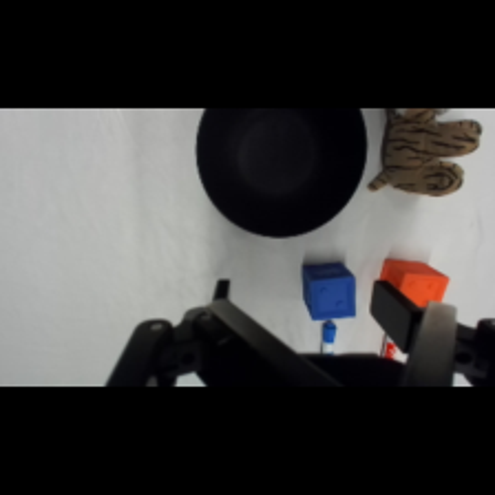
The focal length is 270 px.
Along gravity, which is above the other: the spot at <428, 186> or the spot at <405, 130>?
the spot at <428, 186>
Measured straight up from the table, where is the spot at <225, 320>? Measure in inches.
10.5 inches
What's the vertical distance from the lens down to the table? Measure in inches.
13.9 inches
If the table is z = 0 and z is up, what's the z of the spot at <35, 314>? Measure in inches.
0.0 inches
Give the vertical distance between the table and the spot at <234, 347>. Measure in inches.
10.8 inches
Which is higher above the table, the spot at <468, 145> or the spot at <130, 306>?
the spot at <468, 145>
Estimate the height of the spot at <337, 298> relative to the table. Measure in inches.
2.0 inches
